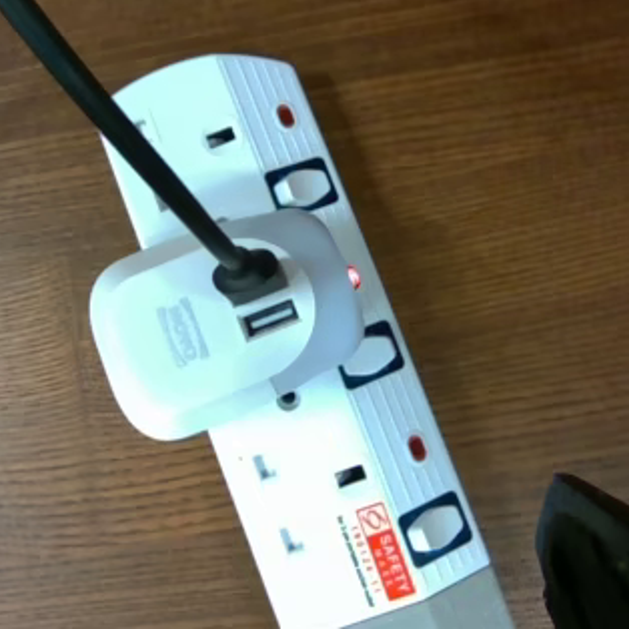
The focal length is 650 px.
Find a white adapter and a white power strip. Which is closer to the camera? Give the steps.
White adapter: at (207, 357), depth ≈ 16.2 cm
White power strip: at (359, 521), depth ≈ 18.7 cm
Comparison: 16.2 < 18.7
Closer to the camera: white adapter
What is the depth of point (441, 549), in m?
0.18
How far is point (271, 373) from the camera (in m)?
0.16
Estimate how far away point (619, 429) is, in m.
0.20
